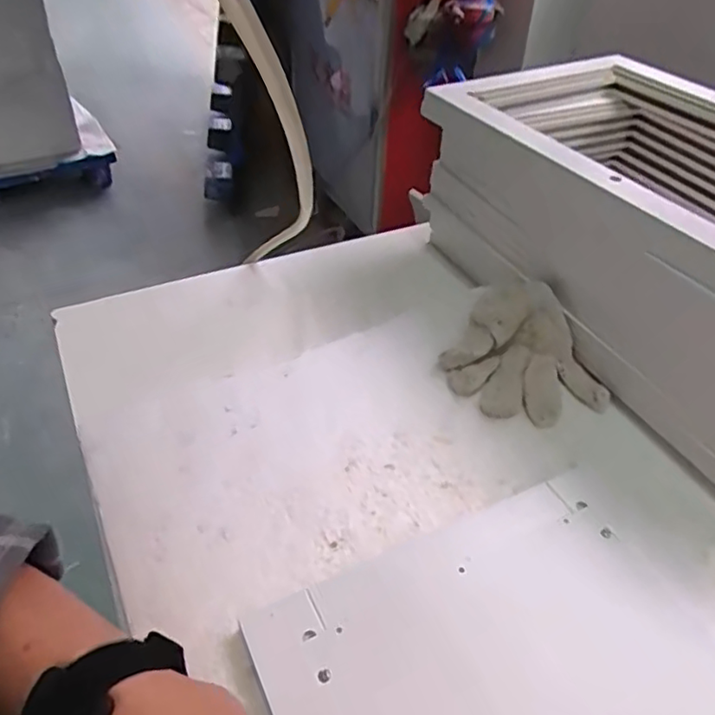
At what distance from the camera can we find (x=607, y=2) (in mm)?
1411

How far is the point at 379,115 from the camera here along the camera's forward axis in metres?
1.679

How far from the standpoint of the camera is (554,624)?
353mm

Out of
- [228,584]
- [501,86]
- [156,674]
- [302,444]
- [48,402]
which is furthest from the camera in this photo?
[48,402]

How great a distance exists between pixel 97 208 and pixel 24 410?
107.0 centimetres

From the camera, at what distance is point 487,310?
52.6cm

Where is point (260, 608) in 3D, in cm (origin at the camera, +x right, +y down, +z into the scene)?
(-5.5, 14.2, 35.2)

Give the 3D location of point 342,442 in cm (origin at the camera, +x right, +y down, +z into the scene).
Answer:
(-1.1, 6.2, 45.3)

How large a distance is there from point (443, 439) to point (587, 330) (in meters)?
0.155

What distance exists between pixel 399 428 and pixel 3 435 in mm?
1605

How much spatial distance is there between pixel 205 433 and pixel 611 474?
291 mm

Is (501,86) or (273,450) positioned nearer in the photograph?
(273,450)

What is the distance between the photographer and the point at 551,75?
63.1 cm

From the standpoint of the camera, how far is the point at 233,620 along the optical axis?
352 mm

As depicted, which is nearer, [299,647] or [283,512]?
[299,647]

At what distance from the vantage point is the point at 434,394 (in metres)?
0.498

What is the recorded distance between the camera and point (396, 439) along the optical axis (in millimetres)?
462

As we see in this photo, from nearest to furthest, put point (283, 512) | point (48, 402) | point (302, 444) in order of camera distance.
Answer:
point (283, 512)
point (302, 444)
point (48, 402)

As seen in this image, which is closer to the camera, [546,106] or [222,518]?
[222,518]

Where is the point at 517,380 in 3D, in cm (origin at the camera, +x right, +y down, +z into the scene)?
(12.7, 1.8, 49.7)

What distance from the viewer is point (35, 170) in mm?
2486

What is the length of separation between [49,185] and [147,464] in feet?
8.070

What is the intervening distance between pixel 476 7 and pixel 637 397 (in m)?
1.122
